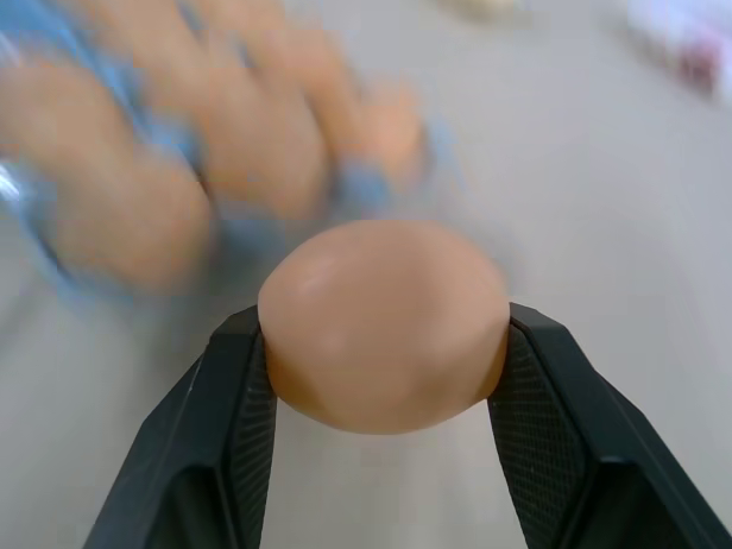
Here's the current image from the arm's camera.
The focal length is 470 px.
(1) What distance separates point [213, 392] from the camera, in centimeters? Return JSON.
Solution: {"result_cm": 6.5}
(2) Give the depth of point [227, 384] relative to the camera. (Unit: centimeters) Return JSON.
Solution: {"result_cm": 6.6}
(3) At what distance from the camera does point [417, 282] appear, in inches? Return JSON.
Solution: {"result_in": 3.1}
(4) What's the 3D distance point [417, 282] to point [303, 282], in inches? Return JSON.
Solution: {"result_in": 0.8}
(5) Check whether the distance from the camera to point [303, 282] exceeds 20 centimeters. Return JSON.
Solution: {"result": false}
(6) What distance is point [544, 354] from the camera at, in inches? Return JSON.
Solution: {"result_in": 2.8}
